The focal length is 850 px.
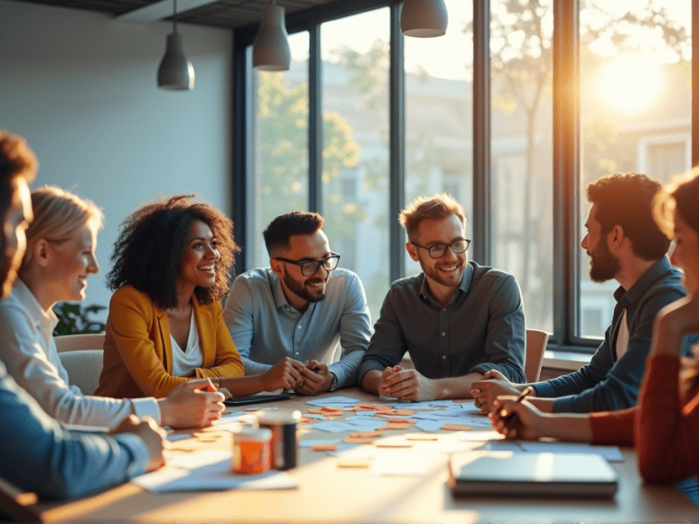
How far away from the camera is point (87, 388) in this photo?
2968 mm

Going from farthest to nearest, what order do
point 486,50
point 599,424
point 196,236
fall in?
point 486,50, point 196,236, point 599,424

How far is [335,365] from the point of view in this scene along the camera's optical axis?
3.06 metres

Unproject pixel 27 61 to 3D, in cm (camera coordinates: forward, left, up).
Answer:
(558, 213, 133)

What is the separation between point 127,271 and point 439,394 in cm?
113

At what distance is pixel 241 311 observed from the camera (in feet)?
11.6

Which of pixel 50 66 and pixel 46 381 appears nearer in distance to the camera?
pixel 46 381

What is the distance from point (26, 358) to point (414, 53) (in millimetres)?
3737

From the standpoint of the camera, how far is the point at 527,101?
15.2 feet

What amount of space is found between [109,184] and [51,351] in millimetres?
3839

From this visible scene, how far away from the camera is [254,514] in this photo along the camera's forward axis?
57.9 inches

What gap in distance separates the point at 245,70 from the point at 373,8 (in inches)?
55.3

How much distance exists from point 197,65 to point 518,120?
2.69 metres

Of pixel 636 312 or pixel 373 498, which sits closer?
pixel 373 498

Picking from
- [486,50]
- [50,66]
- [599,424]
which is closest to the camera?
[599,424]

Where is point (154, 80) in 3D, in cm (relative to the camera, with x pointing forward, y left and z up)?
(614, 142, 132)

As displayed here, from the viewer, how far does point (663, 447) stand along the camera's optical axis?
158 cm

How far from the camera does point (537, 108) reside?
4583 millimetres

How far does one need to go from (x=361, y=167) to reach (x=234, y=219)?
1.34 metres

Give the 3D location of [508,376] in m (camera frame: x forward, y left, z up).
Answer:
(3.01, -0.56, -0.40)

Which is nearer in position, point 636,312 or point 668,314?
point 668,314

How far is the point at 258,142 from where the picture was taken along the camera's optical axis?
6.44 meters

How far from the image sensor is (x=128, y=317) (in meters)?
2.70
